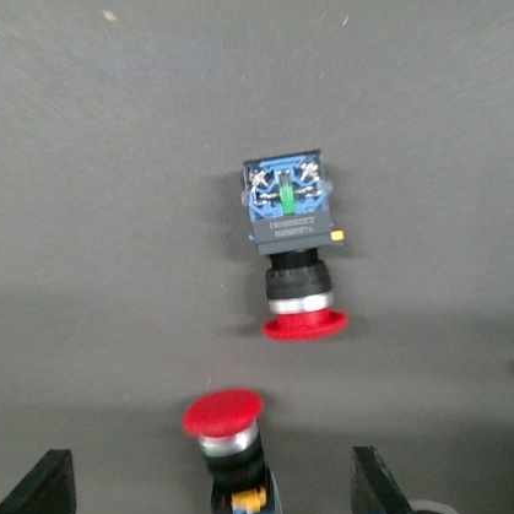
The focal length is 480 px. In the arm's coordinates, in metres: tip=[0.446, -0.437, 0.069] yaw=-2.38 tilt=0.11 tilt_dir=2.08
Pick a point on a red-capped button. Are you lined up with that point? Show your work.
Red-capped button: at (222, 414)
Where the gripper would land: (225, 410)
Offset right in the picture ≈ -0.001 m
Offset up in the picture ≈ -0.002 m
Picture right, in the arm's axes = (cos(yaw), sin(yaw)) = (cos(-2.38), sin(-2.38)) = (-0.724, -0.690)
Picture up, in the arm's axes = (-sin(yaw), cos(yaw)) = (0.690, -0.724)
Move = offset right × picture right + offset up × picture up = -0.001 × (-0.724, -0.690) + (-0.002) × (0.690, -0.724) = (-0.001, 0.002) m
New position = tip + move = (0.446, -0.437) + (-0.001, 0.002) = (0.445, -0.435) m
Distance to move = √((-0.001)² + 0.002²) = 0.002 m
Lined up (within 0.02 m)? 0.002 < 0.02, so yes
